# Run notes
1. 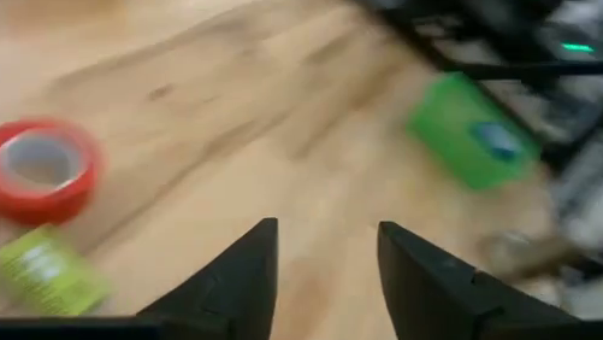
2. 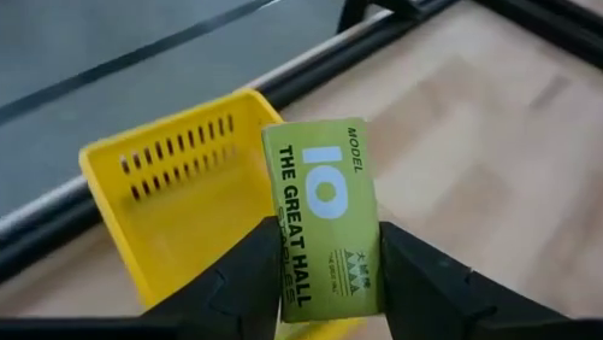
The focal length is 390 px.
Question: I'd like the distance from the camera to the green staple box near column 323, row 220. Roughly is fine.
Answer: Approximately 10 centimetres

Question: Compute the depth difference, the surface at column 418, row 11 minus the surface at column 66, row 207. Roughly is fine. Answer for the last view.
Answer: Approximately 20 centimetres

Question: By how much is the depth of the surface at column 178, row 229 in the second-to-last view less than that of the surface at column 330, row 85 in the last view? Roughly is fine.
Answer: 9 centimetres

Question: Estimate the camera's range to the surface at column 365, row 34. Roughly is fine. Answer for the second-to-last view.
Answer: Approximately 74 centimetres

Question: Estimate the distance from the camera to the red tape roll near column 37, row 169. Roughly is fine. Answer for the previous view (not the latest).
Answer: Approximately 24 centimetres

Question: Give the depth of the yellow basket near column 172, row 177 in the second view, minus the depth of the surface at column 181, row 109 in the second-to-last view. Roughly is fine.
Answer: -9 centimetres

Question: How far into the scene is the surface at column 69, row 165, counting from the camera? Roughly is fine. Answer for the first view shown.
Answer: Approximately 25 centimetres

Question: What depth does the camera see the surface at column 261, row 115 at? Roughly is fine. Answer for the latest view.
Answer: Approximately 27 centimetres

